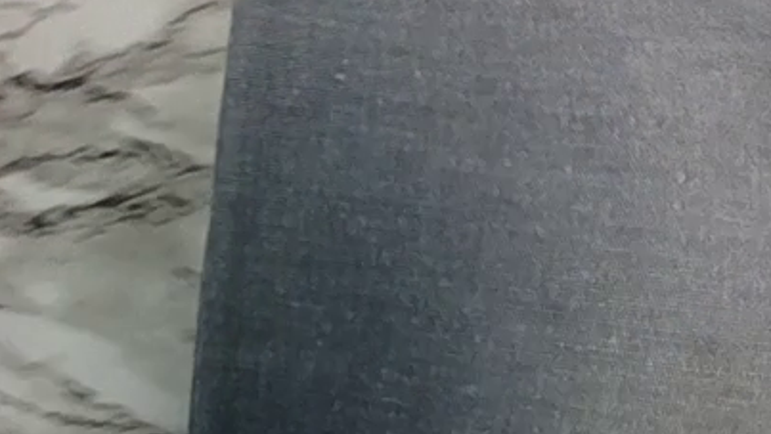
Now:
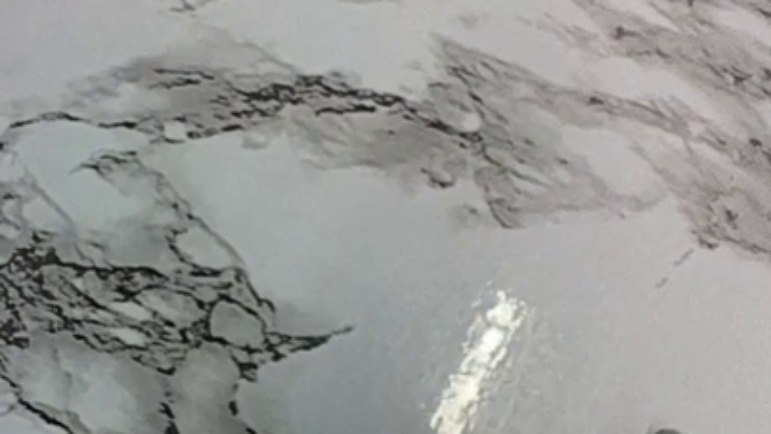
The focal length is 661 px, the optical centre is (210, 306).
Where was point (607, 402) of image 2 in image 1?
out of view
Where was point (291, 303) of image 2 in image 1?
out of view
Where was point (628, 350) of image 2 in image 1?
out of view
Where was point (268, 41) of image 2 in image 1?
out of view
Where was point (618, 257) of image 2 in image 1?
out of view
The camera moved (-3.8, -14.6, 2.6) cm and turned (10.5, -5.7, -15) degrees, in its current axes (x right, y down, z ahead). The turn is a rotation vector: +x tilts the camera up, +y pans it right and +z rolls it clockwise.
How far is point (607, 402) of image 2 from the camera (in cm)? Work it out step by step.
In image 1: out of view, so can't triangulate
Depth: about 11.1 cm
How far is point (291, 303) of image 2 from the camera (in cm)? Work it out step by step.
In image 1: out of view, so can't triangulate
Depth: about 13.3 cm
